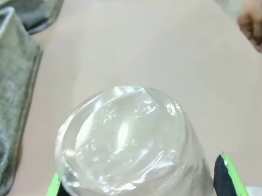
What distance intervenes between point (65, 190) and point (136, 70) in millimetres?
199

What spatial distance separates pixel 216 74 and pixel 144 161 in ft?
0.572

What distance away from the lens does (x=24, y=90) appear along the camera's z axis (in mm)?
315

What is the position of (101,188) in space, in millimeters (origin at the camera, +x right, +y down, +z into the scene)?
(-13, 39, 105)

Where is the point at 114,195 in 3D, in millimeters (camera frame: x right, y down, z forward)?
(-7, 41, 103)

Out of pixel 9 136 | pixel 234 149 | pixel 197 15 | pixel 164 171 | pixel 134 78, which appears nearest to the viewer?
pixel 164 171

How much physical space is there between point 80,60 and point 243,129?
237 mm

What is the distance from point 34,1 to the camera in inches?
17.13

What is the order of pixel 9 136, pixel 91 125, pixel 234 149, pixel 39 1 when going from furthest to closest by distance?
pixel 39 1
pixel 9 136
pixel 234 149
pixel 91 125

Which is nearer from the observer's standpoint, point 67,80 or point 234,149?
point 234,149

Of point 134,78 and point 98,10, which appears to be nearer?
point 134,78

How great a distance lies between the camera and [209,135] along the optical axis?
0.679 ft

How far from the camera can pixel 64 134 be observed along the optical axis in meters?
0.127

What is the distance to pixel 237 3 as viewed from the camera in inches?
76.38

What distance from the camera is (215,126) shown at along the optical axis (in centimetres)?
21.2

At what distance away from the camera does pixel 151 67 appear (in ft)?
0.956

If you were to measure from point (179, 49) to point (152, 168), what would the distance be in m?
0.219

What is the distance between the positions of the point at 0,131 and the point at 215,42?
0.261 m

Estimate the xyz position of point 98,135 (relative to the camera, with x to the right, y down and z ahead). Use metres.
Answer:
(-0.016, 0.018, 0.122)

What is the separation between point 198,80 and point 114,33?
0.168 m

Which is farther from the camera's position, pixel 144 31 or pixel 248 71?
pixel 144 31

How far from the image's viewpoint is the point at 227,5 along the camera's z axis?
1966mm

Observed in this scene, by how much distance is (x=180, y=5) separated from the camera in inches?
14.88
